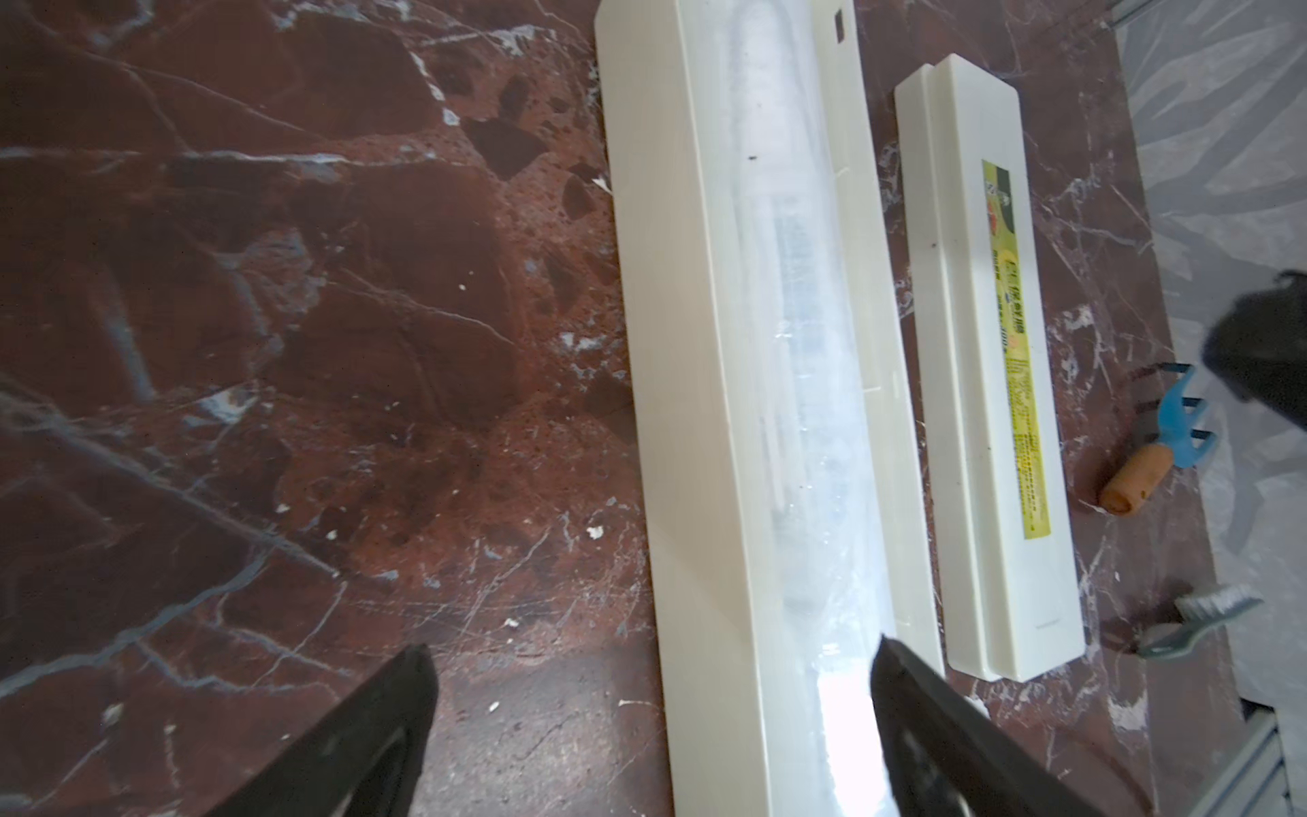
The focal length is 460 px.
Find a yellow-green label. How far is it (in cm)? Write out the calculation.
Position in the image: (1037, 529)
Opposite edges: (995, 165), (1038, 537)
Apparent span = √((1038 − 995)² + (537 − 165)²) = 374 px
True span ≈ 21.3 cm
Depth = focal length × true span ÷ apparent span = 460 × 21.3 ÷ 374 = 26.2 cm
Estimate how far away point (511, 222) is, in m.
0.181
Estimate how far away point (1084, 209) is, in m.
0.408
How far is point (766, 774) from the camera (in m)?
0.144
